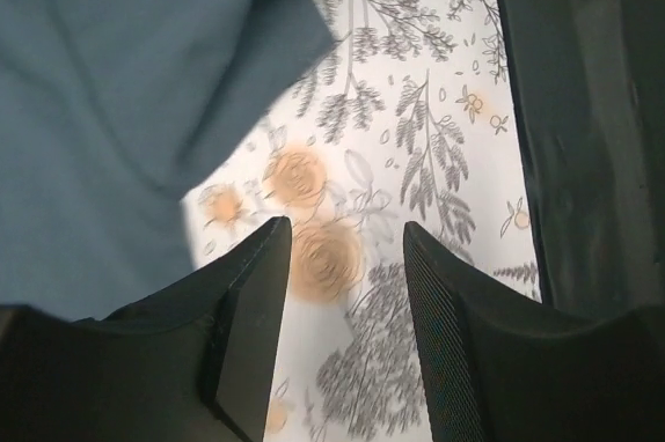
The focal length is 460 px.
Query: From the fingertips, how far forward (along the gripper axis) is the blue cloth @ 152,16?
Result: Looks like 12.2 cm.
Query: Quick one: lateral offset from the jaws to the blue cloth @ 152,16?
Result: Something like 9.7 cm to the left.
